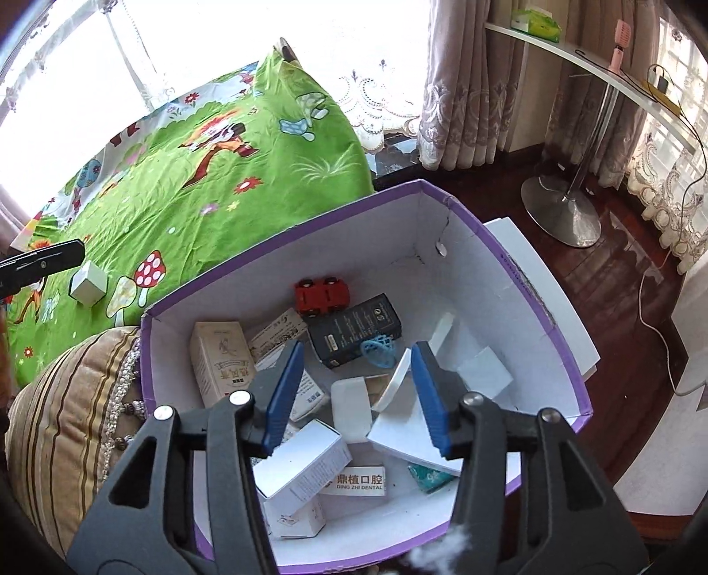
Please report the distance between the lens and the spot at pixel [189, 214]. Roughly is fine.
27 centimeters, roughly.
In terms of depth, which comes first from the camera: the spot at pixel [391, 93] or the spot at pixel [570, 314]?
The spot at pixel [570, 314] is closer.
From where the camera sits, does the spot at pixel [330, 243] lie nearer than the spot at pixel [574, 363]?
no
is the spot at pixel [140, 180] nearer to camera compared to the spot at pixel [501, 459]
no
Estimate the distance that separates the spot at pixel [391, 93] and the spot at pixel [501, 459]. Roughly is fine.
Roughly 108 centimeters in a straight line.
